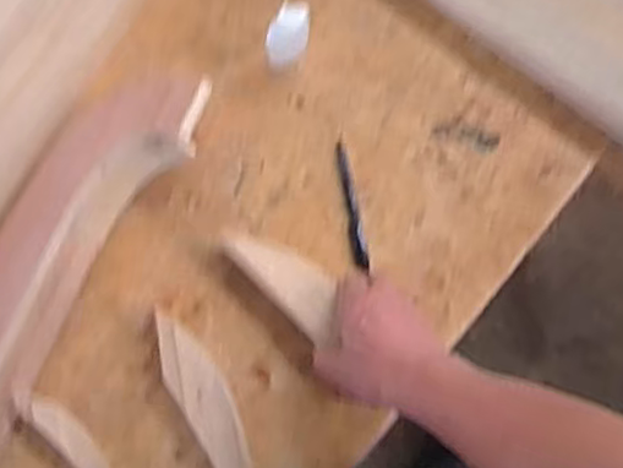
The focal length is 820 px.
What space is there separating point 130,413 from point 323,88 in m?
0.358

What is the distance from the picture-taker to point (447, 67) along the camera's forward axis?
31.46 inches

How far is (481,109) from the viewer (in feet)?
2.594

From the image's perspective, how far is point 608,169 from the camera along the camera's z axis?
4.930 feet

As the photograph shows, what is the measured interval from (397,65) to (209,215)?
9.22 inches

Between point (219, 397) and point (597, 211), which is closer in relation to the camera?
point (219, 397)

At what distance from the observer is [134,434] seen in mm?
741

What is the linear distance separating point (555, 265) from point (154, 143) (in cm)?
99.2

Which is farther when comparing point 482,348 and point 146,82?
point 482,348

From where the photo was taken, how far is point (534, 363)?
1.504m

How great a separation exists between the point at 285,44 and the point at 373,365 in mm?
311

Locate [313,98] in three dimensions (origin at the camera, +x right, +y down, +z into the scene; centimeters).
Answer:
(0.2, -13.2, 80.0)

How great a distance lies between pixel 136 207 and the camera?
2.561ft

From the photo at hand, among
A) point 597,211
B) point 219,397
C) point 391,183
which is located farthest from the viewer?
point 597,211

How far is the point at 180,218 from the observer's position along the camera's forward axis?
0.779 metres

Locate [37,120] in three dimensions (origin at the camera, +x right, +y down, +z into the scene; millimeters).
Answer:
(-263, -109, 784)

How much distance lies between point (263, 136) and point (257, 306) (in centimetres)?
16.6

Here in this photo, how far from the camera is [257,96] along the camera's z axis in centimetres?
80.0

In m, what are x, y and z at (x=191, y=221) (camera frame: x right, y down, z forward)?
(-0.114, -0.012, 0.777)

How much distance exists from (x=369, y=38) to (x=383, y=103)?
0.229 ft

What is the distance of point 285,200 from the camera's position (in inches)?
30.76

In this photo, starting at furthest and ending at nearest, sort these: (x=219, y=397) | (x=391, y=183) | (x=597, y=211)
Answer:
1. (x=597, y=211)
2. (x=391, y=183)
3. (x=219, y=397)

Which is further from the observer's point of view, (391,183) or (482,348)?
(482,348)
